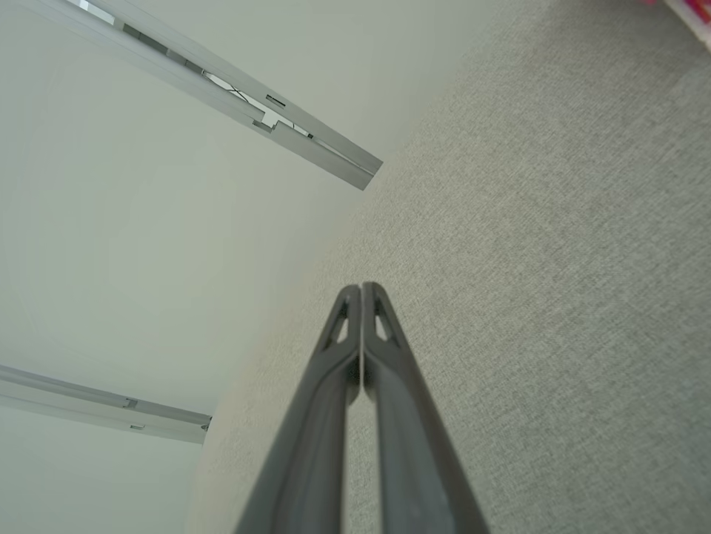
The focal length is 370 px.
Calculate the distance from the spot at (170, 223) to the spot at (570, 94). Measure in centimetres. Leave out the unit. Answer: 76.9
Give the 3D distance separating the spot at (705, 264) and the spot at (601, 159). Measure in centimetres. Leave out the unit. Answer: 7.4
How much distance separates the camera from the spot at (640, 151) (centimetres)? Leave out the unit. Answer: 16.8
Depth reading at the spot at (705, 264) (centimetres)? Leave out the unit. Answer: 13.2
